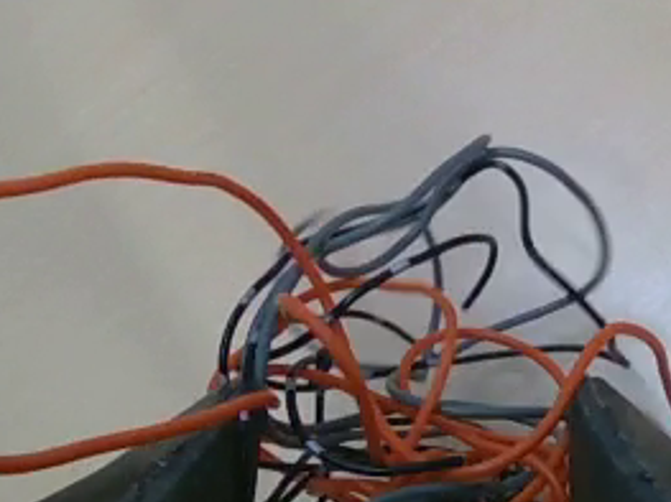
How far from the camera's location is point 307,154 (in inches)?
9.97

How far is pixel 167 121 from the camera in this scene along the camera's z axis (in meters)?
0.28

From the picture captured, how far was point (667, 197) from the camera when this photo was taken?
0.20m

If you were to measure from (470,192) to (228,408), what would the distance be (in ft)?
0.37

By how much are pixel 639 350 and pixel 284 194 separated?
0.321ft

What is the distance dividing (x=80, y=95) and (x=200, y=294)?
0.08 metres

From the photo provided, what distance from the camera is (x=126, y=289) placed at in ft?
0.86

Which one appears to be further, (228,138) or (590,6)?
(228,138)

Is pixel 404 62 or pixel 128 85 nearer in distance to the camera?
pixel 404 62

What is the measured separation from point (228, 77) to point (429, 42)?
0.191 ft

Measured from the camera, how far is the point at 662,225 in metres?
0.20

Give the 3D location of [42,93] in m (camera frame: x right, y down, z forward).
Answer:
(-0.085, -0.046, 0.308)

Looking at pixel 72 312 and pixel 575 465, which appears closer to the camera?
pixel 575 465

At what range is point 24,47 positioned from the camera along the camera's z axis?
0.32 metres

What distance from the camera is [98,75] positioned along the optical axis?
300 millimetres

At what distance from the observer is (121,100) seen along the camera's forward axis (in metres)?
0.29

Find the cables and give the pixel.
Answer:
(437,324)

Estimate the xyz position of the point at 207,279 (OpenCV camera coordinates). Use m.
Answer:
(-0.031, 0.007, 0.252)
